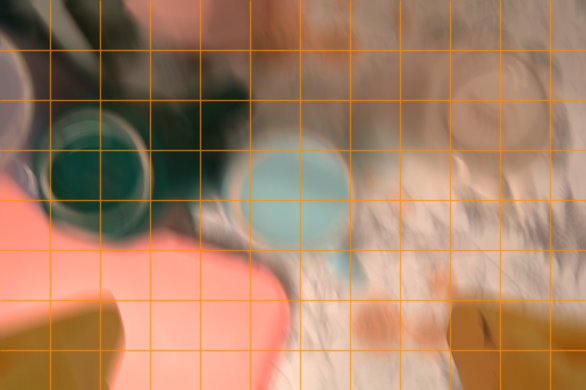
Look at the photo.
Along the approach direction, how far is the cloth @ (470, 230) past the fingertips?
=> about 6.2 inches
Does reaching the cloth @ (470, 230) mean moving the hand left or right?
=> right
